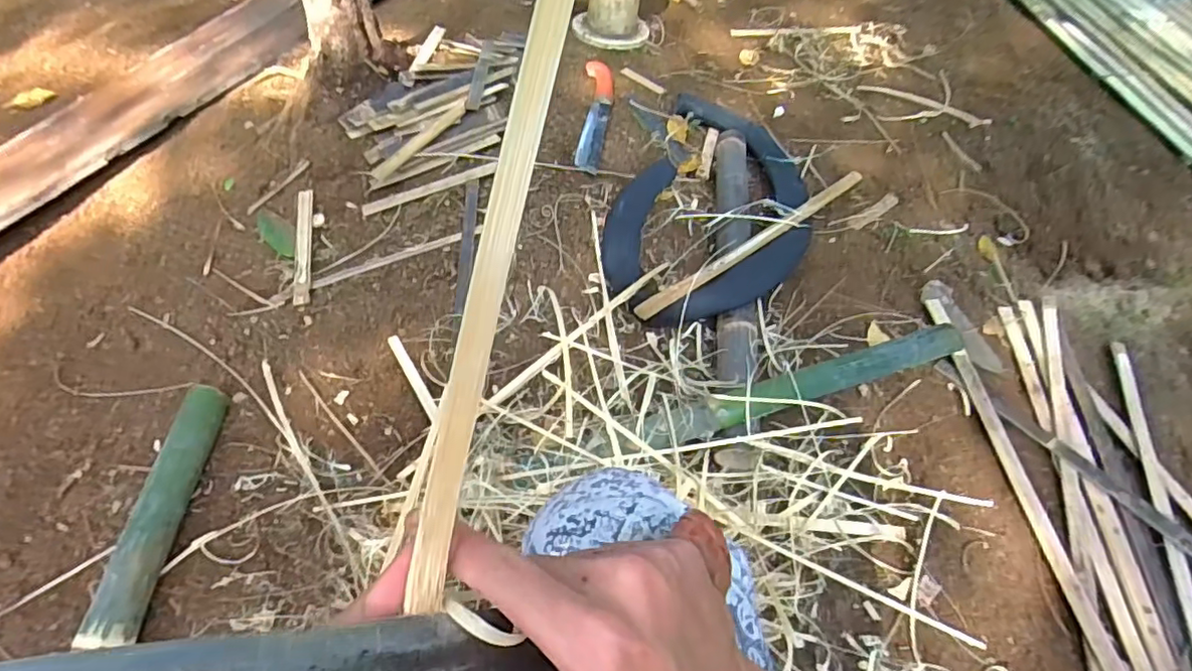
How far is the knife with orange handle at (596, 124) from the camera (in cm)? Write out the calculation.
Edges: (601, 62), (587, 172)
Actual span: about 24.0 cm
Span in the image = sqrt((601 - 587)^2 + (172 - 62)^2) = 111 px
Focal length: about 620 px
Depth = focal length * actual span / span in the image = 620 * 24.0 / 111 = 134.1 cm
